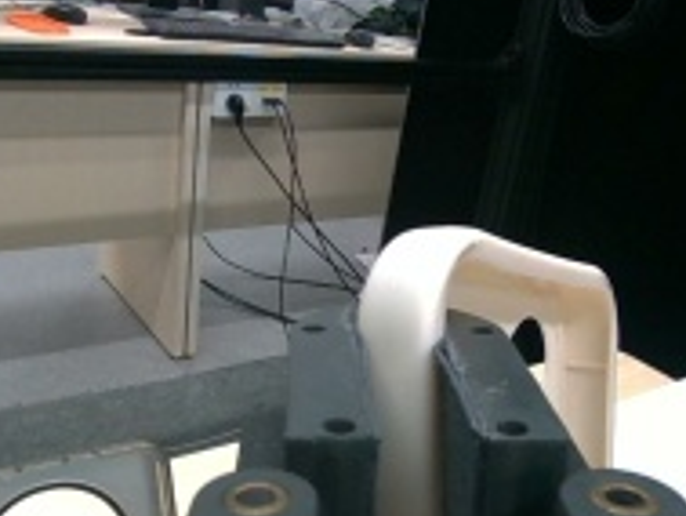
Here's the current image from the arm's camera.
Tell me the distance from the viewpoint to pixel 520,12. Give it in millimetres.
It's roughly 1471 mm from the lens.
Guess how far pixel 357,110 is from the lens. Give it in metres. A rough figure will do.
That's 1.84 m.
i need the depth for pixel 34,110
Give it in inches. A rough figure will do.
Approximately 59 in.
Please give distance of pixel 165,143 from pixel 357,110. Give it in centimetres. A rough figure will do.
Just about 45 cm.
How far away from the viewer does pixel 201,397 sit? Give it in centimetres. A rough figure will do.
176 cm from the camera.
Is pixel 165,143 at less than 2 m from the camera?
yes
